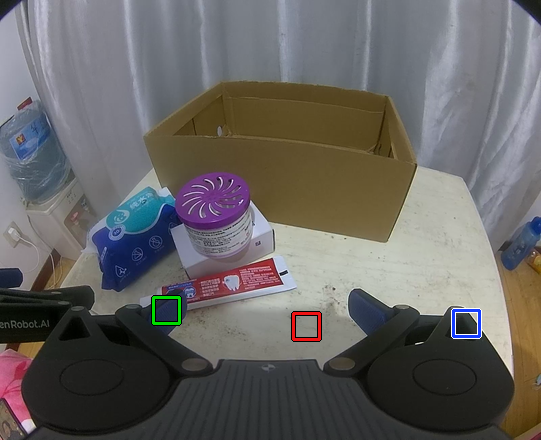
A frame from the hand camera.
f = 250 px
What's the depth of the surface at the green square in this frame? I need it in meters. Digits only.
0.098
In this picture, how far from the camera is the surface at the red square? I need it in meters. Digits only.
0.224
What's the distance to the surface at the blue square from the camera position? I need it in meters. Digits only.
0.064
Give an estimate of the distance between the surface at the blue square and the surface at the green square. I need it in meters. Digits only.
0.118
